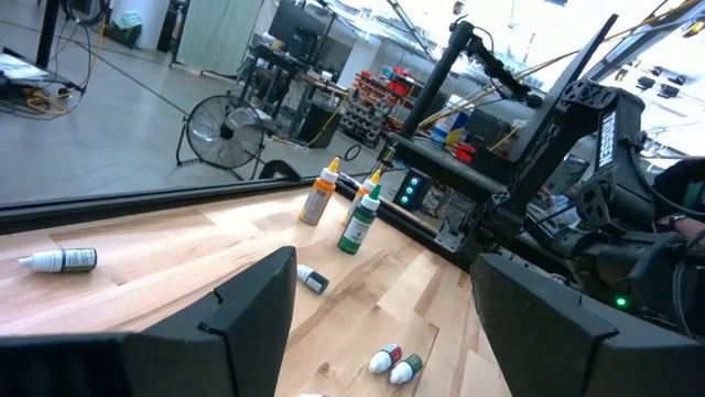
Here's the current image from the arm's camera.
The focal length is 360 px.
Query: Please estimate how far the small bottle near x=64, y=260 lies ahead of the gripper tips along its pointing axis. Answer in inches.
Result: 6.6 inches
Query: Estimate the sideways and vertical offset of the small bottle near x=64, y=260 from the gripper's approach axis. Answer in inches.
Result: 10.2 inches left / 3.7 inches down
